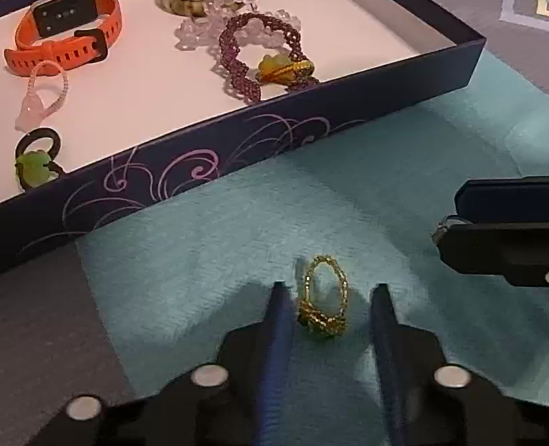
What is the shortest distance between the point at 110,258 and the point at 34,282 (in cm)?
3.1

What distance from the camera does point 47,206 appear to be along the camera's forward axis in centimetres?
12.2

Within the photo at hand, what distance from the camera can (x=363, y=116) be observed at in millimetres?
174

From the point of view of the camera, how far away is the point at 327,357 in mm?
122

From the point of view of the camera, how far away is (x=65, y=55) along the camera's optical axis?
18.5cm

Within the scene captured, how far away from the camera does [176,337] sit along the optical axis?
12.4 cm

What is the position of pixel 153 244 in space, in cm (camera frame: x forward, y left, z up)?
(14.3, 4.2, -0.8)

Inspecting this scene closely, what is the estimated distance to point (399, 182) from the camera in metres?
0.161

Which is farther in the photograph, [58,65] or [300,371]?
[58,65]

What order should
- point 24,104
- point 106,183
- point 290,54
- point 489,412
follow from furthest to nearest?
point 290,54
point 24,104
point 106,183
point 489,412

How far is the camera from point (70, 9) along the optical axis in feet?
0.685

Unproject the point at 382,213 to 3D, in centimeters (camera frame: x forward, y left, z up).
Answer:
(15.2, -4.0, 0.4)

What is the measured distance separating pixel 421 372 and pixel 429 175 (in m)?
0.104

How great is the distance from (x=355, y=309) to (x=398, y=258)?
0.026 metres

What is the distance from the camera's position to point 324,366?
12.0cm

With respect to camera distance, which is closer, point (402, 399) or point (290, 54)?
point (402, 399)

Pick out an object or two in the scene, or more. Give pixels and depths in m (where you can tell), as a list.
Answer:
- green hair tie (35,161)
- orange watch (66,32)
- gold beaded ring (322,298)
- purple beaded bracelet (257,52)
- dark blue tray (189,175): 0.148 m

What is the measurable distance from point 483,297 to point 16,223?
160 mm
